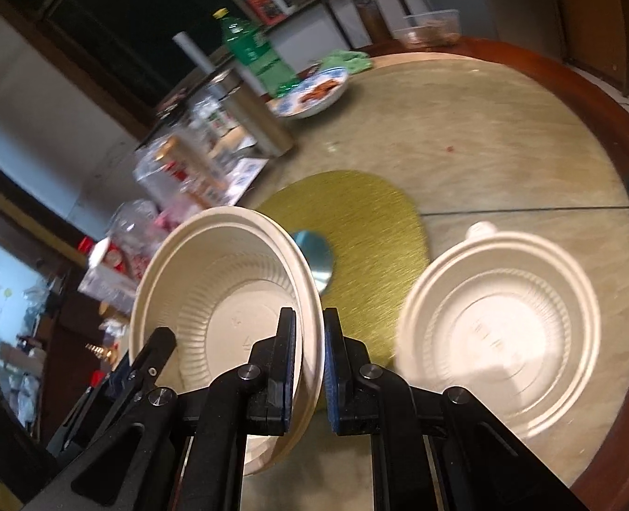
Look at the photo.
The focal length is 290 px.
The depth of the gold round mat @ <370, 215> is 33.1 centimeters.
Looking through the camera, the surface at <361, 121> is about 46.6 centimeters away.
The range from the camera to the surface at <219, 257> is 17.5 centimeters.
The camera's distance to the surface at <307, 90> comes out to 57.8 centimeters.
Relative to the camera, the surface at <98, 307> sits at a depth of 126.8 centimeters.
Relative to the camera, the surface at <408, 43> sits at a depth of 53.6 centimeters.
